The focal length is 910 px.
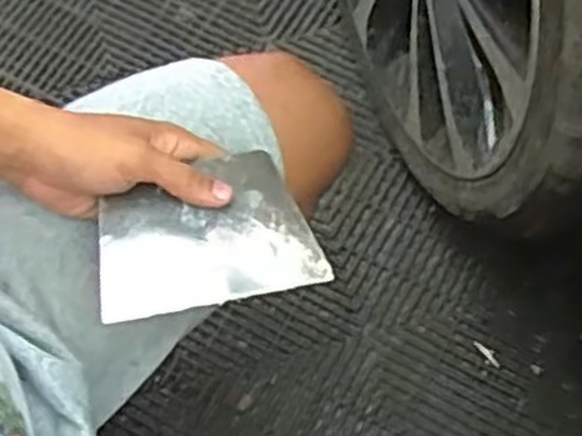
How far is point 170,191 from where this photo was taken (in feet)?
1.886

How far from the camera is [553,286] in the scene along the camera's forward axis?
1.023 m

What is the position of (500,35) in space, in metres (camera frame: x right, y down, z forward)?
(0.166, -0.145, 0.733)

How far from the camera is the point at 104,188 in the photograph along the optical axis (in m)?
0.565

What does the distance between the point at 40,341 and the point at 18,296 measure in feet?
0.123

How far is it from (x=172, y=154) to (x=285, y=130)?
0.126 metres

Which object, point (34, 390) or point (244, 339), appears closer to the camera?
point (34, 390)

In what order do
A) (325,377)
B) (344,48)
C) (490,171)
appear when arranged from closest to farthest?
(490,171) < (325,377) < (344,48)

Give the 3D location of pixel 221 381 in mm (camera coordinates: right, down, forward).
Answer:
(-75, 178, 976)

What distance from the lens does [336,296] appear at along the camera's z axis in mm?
1024

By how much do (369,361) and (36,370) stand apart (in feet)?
1.595

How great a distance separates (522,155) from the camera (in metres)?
0.740

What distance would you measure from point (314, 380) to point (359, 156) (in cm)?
28.8

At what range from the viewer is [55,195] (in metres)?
0.589

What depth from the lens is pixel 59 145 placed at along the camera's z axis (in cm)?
55.5

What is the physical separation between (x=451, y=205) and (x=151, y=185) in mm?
433

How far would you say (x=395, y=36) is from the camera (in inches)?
40.29

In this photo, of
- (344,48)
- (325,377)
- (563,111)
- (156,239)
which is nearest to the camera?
(156,239)

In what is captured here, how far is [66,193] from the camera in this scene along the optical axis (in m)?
0.581

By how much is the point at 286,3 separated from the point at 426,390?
0.544m

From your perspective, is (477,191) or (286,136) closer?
(286,136)

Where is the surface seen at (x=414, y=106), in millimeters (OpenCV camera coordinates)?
(133, -120, 993)

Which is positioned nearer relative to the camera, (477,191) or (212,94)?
(212,94)
